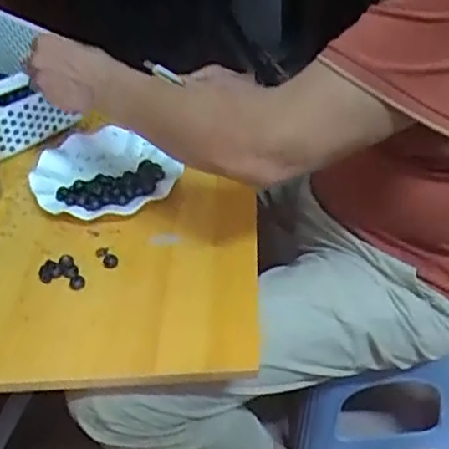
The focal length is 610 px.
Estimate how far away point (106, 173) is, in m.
0.772
